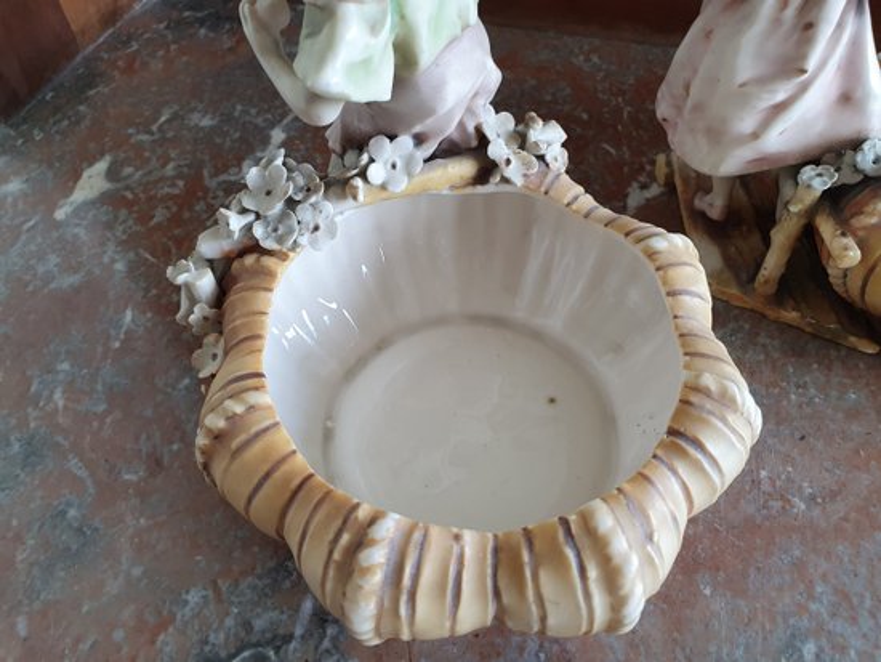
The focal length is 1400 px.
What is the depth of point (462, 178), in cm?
45.6
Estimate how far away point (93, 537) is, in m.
0.48
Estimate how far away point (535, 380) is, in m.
0.48
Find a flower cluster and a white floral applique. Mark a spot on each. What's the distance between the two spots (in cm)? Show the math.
Flower cluster: pixel (242, 228), depth: about 43.1 cm
White floral applique: pixel (522, 145), depth: about 45.9 cm
Difference in the image plane: about 9.3 cm
Depth difference = 45.9 - 43.1 = 2.8 cm
Straight-line distance = sqrt(difference in the image plane^2 + depth difference^2) = sqrt(9.3^2 + 2.8^2) = 9.7 cm
